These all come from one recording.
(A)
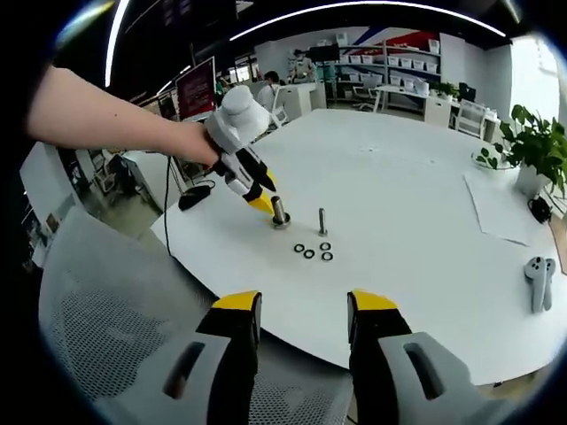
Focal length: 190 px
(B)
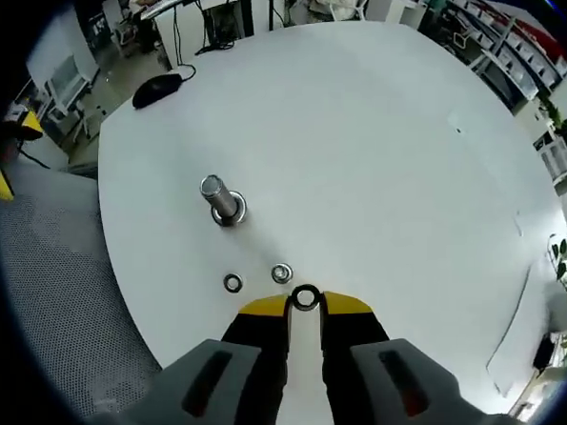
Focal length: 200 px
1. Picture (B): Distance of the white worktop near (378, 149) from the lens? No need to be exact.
242 mm
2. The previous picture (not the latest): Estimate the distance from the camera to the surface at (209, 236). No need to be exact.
390 mm
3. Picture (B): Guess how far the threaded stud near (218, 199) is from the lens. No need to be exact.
153 mm
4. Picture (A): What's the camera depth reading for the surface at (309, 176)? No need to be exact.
505 mm
